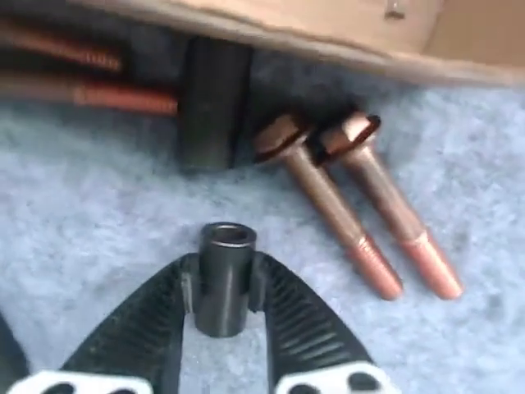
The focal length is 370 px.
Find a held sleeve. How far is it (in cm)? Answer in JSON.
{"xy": [225, 247], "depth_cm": 10.6}
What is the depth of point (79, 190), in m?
0.12
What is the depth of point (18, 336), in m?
0.14
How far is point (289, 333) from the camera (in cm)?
9.0
